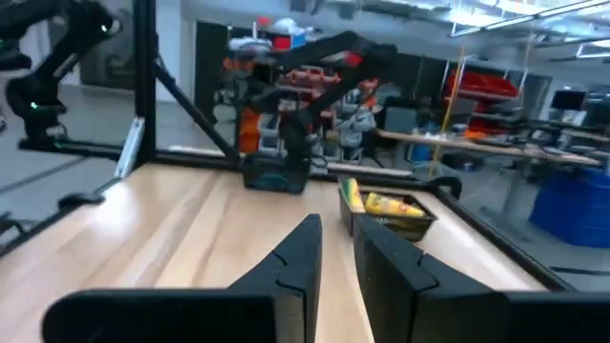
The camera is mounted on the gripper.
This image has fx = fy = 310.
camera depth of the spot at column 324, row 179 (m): 0.79
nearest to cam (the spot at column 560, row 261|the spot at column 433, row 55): spot at column 560, row 261
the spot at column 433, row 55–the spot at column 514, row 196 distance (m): 2.64
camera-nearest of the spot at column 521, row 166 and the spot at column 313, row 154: spot at column 313, row 154
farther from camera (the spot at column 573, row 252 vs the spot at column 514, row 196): spot at column 514, row 196
